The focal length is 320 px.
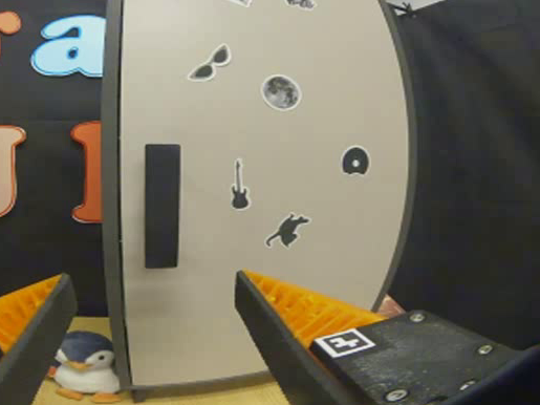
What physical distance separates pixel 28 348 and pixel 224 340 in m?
0.368

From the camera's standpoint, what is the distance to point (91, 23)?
2.003 feet

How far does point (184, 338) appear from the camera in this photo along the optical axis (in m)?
0.372

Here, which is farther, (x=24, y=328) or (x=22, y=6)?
(x=22, y=6)

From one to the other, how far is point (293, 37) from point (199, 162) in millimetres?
210

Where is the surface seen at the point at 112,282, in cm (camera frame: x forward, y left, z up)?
(31.2, 16.6, -10.6)

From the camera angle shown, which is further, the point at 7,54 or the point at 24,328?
the point at 7,54

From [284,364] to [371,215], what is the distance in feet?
1.222

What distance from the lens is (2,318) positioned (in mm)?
77

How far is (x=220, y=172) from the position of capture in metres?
0.331

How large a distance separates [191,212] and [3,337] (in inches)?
10.38

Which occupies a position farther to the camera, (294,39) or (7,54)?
(7,54)

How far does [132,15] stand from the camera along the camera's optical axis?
0.255 m

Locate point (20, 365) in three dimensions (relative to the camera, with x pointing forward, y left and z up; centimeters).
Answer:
(5.9, 6.4, -6.1)

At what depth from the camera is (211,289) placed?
0.363 m

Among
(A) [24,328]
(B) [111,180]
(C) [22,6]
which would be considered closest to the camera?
(A) [24,328]

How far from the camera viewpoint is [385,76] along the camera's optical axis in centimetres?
40.9

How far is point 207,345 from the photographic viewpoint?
0.392m

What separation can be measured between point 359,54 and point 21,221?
836 millimetres

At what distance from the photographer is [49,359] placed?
84 millimetres

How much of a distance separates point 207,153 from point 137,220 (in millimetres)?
106

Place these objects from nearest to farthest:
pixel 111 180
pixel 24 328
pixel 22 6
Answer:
pixel 24 328, pixel 111 180, pixel 22 6

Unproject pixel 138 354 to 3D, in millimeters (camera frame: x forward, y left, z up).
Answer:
(356, 150, -240)
